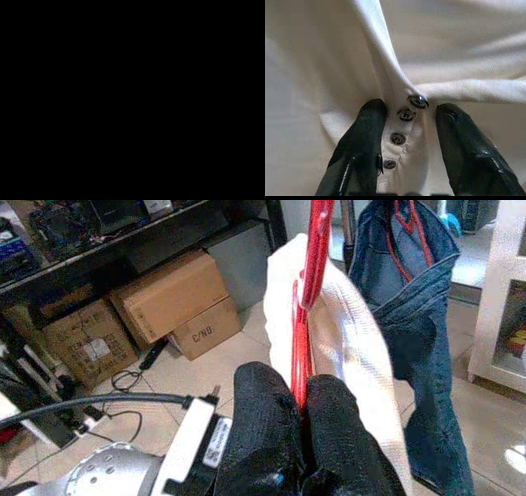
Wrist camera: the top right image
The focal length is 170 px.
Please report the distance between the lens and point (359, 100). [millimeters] 97 mm
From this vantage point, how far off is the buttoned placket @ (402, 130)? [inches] 3.9 in
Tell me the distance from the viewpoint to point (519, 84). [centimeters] 8.0 cm
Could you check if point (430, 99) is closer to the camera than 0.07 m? No
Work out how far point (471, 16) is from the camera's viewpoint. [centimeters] 7.6 cm
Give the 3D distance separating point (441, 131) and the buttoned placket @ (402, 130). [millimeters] 27 mm
